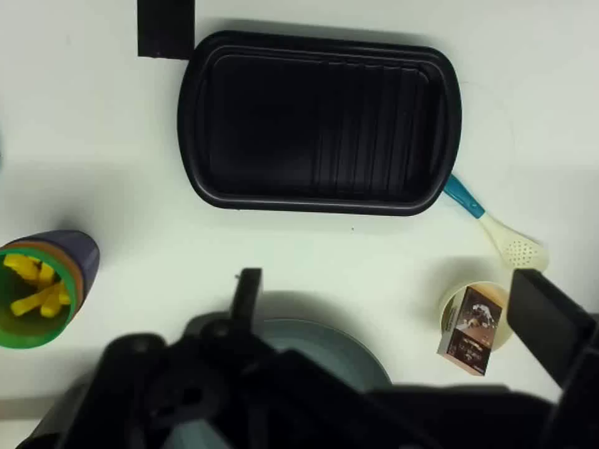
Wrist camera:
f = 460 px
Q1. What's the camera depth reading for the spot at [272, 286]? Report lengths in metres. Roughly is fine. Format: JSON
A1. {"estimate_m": 0.48}

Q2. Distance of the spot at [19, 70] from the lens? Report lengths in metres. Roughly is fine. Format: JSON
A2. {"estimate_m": 0.40}

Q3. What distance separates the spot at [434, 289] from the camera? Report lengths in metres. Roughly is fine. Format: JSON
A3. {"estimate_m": 0.50}

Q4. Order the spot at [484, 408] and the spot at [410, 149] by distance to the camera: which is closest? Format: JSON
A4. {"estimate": "spot at [484, 408]"}

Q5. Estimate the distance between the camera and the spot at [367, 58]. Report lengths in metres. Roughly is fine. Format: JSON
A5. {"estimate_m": 0.42}

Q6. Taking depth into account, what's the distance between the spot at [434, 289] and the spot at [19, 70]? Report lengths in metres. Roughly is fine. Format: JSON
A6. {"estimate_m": 0.46}

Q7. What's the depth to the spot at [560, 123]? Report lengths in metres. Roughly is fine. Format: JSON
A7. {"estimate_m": 0.47}

